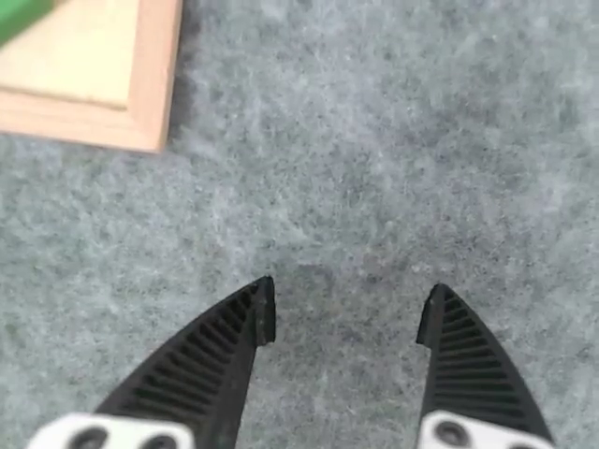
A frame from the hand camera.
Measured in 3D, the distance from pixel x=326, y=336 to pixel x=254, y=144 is 6cm.
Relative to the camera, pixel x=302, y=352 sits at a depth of 13cm.
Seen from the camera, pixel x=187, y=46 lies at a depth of 12cm.
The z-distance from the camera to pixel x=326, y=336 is 13cm.
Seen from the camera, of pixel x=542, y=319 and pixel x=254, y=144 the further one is pixel x=542, y=319.
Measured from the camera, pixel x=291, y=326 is 13cm away.
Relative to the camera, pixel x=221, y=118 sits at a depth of 13cm.
